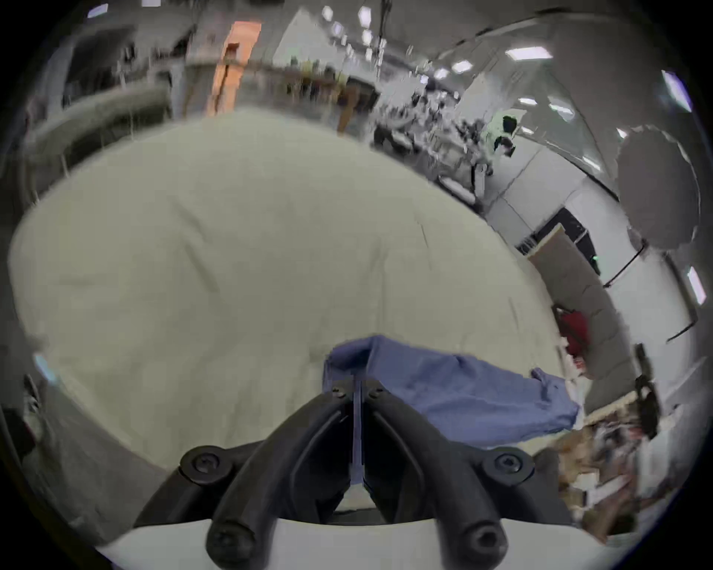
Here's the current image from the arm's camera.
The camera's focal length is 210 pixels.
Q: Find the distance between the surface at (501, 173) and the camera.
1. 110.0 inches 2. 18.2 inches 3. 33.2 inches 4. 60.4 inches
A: 1. 110.0 inches
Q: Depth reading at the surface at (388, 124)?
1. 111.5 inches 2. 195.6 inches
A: 1. 111.5 inches
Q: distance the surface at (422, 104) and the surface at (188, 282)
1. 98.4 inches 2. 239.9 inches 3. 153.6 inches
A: 3. 153.6 inches
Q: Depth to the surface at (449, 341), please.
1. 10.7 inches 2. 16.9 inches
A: 1. 10.7 inches
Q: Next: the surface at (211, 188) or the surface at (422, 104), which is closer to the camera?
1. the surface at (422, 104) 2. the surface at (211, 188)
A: 2. the surface at (211, 188)
